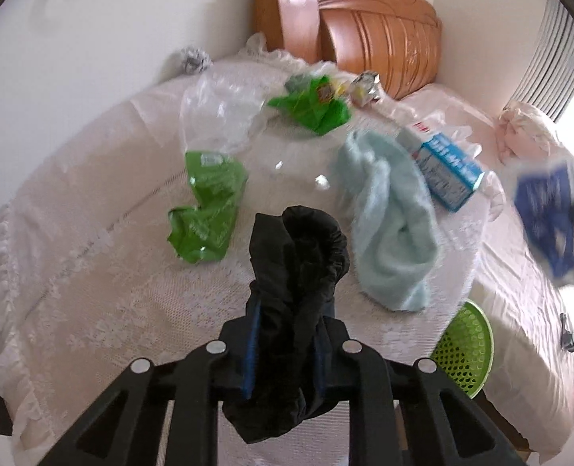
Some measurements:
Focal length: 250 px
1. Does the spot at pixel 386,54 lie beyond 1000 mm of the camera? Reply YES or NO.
NO
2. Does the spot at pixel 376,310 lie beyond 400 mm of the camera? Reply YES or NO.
NO
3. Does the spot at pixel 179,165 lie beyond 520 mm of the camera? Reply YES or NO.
NO
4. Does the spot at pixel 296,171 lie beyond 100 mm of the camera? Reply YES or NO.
YES
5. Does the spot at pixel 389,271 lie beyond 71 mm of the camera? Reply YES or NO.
YES
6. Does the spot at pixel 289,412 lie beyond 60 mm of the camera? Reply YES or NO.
YES
